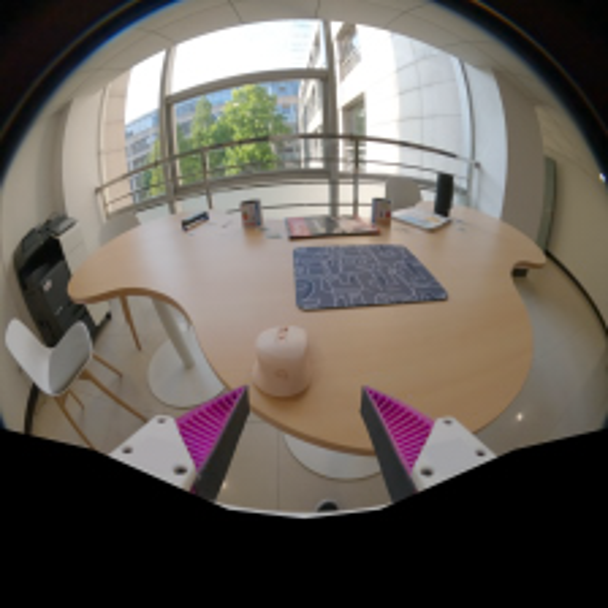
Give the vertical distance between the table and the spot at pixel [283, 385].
around 0.7 in

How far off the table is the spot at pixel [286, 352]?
around 1.5 in

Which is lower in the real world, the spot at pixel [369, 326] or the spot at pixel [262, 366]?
the spot at pixel [369, 326]

